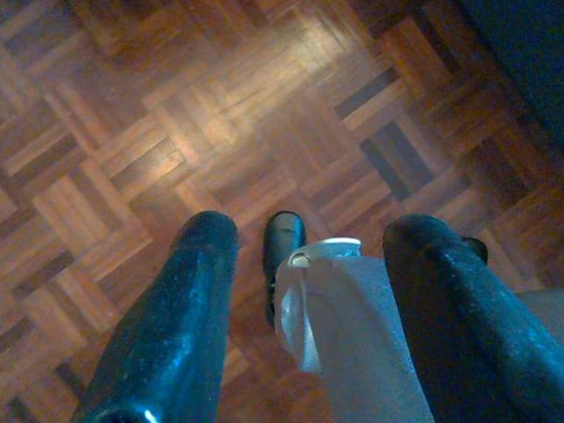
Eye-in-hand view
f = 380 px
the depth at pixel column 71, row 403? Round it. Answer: 66 cm
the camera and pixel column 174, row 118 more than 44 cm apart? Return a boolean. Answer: true
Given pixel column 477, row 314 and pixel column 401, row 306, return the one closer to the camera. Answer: pixel column 477, row 314
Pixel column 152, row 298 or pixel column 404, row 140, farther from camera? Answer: pixel column 404, row 140
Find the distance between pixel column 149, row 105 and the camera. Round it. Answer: 65 cm
